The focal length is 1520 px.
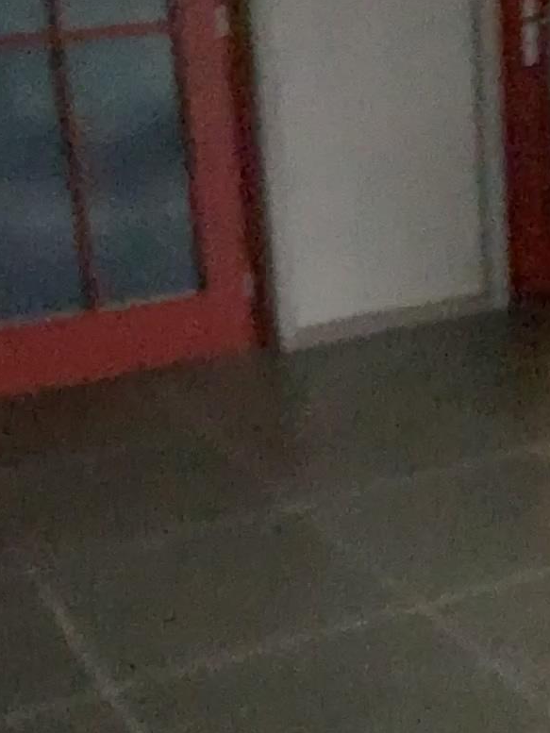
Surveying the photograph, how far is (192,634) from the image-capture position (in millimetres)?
3181

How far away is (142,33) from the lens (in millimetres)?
4876

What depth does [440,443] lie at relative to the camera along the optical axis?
415 centimetres

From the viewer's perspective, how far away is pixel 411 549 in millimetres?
3503

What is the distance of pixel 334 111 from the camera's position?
4993 mm

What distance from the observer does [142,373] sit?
4.94m

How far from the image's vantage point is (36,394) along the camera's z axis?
15.9ft
